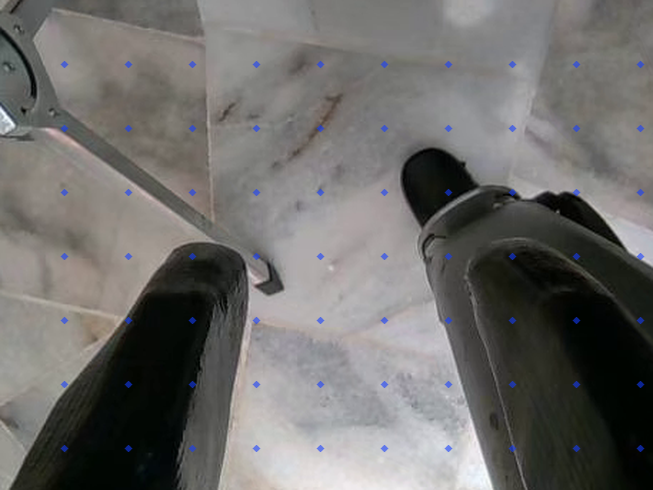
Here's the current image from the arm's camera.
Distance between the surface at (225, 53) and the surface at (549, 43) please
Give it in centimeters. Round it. About 34 cm apart.
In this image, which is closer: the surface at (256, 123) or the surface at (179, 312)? Looks like the surface at (179, 312).
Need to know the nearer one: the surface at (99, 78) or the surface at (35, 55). The surface at (35, 55), by the look of it.
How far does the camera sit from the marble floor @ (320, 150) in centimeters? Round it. About 64 cm.
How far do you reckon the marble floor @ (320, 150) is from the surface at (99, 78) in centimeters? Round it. Close to 27 cm.
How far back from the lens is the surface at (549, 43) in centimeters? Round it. I'd estimate 59 cm.
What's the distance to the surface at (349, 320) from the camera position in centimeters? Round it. Looks like 67 cm.
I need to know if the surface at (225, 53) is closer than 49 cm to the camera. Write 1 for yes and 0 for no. 0
